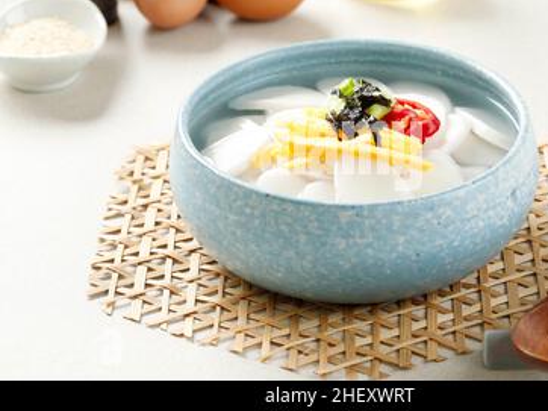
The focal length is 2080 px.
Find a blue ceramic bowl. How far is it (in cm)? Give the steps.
Location: (350, 229)
Edges: (174, 187), (535, 187)
Size in the image = 535 - 174 = 361 px
Actual size ~ 15.9 cm
Depth = focal length * actual size / size in the image = 2080 * 15.9 / 361 = 91.6 cm
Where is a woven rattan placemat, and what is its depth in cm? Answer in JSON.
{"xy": [326, 331], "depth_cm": 92.5}
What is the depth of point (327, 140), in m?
0.929
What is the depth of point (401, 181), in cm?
91.8
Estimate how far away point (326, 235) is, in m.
0.895
